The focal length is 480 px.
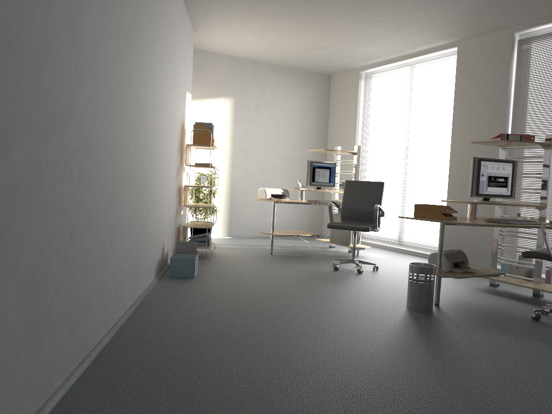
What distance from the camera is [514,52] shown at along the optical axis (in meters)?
5.83

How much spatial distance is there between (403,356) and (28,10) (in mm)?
2516

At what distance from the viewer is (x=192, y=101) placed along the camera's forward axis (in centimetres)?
753

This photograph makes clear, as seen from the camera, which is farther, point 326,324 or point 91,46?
point 326,324

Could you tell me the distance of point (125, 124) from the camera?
309 cm

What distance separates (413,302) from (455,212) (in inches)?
35.1

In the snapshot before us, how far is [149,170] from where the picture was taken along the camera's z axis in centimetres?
392

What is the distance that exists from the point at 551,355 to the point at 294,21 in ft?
15.3

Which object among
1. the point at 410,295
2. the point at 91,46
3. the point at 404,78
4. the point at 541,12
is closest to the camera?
the point at 91,46

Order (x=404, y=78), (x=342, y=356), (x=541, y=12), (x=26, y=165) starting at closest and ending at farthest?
(x=26, y=165) < (x=342, y=356) < (x=541, y=12) < (x=404, y=78)

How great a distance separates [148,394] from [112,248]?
1.05m

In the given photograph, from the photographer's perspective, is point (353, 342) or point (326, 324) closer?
point (353, 342)

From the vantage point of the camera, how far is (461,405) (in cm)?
220

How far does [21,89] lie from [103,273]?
136 centimetres

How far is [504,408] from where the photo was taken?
2.20 m

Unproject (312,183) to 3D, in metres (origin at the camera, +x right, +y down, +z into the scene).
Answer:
(0.52, -0.34, 6.86)

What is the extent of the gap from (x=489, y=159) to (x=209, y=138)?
321 cm

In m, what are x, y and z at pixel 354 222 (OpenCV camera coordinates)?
(0.96, 0.19, 5.82)

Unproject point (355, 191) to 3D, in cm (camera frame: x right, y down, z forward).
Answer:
(97, -19, 586)

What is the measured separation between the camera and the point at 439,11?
17.6ft

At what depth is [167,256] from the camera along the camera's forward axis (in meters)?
5.15

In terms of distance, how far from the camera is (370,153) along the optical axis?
26.9ft

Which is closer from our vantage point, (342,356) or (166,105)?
(342,356)
